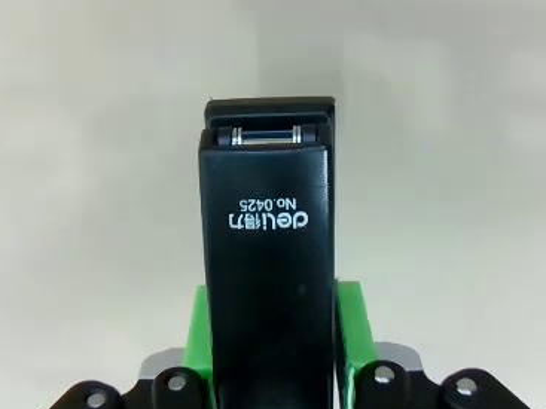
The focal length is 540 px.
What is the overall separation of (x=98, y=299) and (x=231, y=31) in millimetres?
174

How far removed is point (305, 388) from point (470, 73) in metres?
0.138

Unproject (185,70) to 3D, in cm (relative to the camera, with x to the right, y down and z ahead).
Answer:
(-3.6, -5.5, 21.7)

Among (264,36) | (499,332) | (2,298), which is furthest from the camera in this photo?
(2,298)

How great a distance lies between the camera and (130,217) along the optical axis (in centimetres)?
26.1

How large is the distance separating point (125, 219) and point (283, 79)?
109mm

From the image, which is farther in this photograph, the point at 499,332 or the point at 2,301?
the point at 2,301

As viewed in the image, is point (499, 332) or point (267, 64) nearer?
point (267, 64)

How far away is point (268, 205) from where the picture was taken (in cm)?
11.6

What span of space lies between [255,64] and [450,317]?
0.517 feet

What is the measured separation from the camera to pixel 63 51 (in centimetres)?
22.1

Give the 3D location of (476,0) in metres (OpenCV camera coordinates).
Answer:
(0.076, -0.075, 0.181)

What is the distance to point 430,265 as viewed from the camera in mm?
246

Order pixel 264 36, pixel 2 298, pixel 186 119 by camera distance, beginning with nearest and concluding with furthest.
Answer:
1. pixel 264 36
2. pixel 186 119
3. pixel 2 298

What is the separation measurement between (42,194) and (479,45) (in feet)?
0.720

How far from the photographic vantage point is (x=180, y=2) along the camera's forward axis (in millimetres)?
201

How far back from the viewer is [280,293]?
0.393 ft

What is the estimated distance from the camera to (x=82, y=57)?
0.221 metres

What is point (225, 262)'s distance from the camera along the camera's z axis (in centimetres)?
11.9

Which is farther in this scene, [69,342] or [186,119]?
[69,342]

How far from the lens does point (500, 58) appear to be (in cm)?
19.1

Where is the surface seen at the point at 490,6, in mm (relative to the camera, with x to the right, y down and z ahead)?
(82, -73, 182)

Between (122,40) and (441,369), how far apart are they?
0.233m
